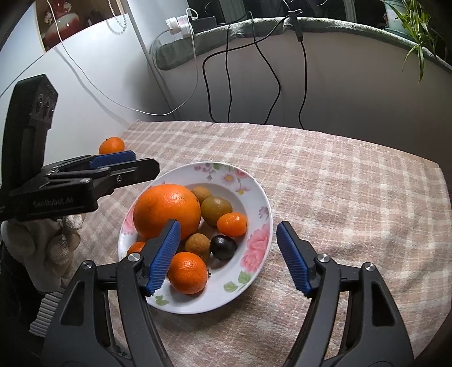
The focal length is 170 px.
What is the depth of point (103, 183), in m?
0.095
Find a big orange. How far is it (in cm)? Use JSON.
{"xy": [162, 203], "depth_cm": 15.0}
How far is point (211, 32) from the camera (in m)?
0.312
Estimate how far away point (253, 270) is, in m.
0.124
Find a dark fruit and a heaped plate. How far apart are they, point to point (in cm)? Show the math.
Dark fruit: at (223, 247), depth: about 15.2 cm
Heaped plate: at (231, 277), depth: about 13.3 cm
Difference across the image: about 2.2 cm
Depth difference = 15.2 - 13.3 = 1.9 cm
Straight-line distance = sqrt(difference across the image^2 + depth difference^2) = sqrt(2.2^2 + 1.9^2) = 2.9 cm
